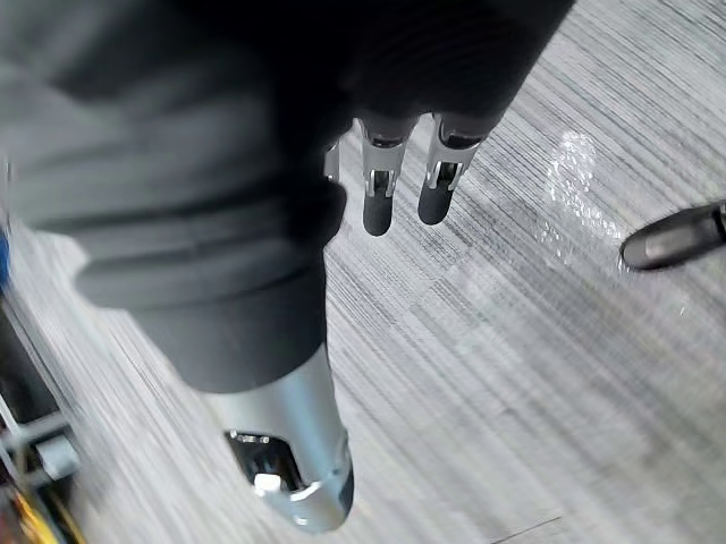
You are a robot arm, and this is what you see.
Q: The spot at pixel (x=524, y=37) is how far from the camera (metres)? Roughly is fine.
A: 0.06 m.
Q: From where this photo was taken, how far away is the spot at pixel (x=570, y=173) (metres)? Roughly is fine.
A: 0.53 m.
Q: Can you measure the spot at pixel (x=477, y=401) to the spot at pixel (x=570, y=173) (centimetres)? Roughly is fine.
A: 42 cm.
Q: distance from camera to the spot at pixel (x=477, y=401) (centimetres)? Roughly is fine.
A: 65 cm.
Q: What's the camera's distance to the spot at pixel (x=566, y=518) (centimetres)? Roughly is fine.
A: 60 cm.
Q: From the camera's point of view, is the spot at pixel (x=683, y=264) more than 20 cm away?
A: Yep.
